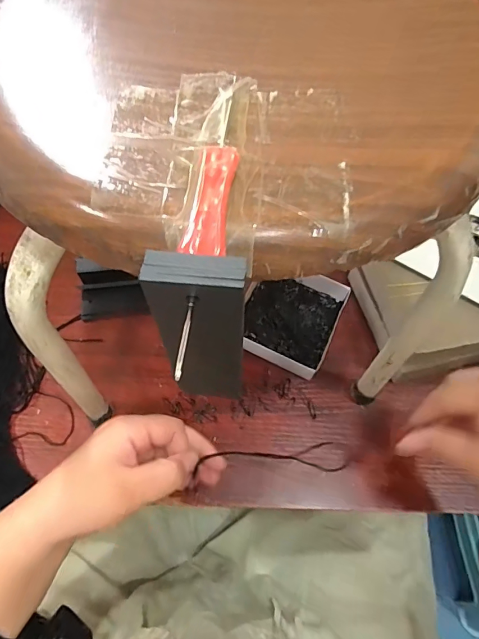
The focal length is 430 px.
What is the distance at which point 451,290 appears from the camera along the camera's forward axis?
0.792 feet

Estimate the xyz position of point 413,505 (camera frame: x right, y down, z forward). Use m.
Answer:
(0.150, 0.160, 0.395)

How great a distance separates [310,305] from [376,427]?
137 millimetres

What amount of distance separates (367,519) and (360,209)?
18.98 inches

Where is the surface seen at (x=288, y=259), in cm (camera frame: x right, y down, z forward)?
(1.8, -2.3, 16.0)

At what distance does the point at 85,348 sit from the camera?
0.448 metres

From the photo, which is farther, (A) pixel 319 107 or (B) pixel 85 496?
(B) pixel 85 496

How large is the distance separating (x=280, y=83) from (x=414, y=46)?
7.3 centimetres

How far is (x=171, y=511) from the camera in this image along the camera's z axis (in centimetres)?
55.8

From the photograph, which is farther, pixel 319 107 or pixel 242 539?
pixel 242 539

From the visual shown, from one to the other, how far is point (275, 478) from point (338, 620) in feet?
0.546

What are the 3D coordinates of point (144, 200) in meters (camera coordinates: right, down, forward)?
(-0.037, -0.046, 0.159)

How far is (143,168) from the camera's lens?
0.169 m

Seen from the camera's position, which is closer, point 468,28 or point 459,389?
point 468,28

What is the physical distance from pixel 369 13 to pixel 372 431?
1.123 ft

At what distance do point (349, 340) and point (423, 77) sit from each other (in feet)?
0.977

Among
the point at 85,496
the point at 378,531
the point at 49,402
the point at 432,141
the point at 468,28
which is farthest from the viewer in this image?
the point at 378,531

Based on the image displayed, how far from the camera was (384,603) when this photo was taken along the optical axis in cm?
46.6

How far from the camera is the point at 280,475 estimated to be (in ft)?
1.348

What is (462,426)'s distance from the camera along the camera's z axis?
11.46 inches

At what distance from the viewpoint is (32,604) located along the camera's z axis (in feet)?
0.974

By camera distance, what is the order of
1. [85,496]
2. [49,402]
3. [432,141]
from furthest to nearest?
1. [49,402]
2. [85,496]
3. [432,141]

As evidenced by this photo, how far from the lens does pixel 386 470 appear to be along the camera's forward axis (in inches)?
16.13
